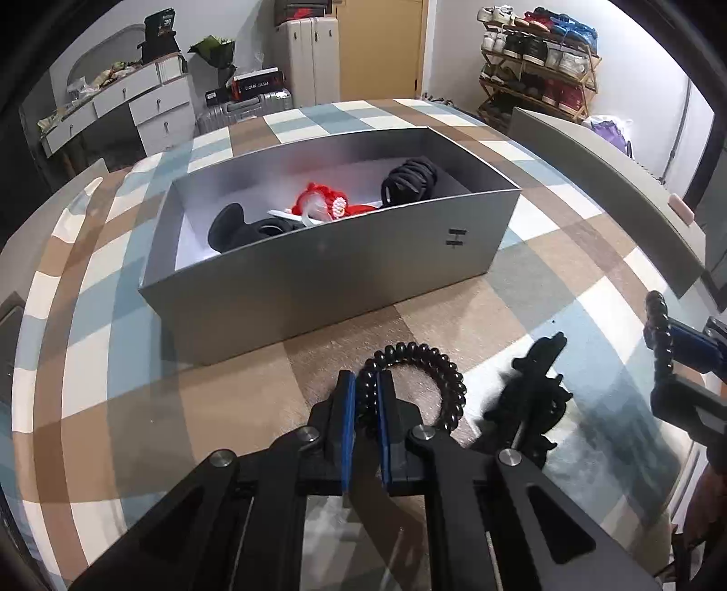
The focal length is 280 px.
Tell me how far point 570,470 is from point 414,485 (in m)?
0.105

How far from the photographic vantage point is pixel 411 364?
135 millimetres

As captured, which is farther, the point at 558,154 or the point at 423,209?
the point at 558,154

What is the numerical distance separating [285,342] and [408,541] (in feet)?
0.373

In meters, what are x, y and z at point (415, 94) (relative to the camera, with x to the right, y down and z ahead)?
(0.437, -1.862, 1.850)

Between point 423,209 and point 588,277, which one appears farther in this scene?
point 588,277

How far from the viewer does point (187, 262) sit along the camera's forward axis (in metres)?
0.140

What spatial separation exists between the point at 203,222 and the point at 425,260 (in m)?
0.146

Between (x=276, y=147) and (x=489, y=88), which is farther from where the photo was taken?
(x=489, y=88)

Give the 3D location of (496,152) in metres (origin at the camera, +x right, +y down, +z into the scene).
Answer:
(0.179, -0.213, 0.302)

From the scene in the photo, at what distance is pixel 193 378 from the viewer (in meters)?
0.127

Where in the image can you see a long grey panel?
(614, 182)

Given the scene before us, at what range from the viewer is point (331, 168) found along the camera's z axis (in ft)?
0.565

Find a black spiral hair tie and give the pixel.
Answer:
[450, 378]

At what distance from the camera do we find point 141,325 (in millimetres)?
144

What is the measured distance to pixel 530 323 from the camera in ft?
0.491

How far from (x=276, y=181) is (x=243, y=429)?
149mm

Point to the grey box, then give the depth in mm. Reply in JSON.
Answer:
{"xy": [327, 268], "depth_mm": 114}

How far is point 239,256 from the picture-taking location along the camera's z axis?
0.090m

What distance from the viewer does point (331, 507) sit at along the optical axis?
0.315 ft
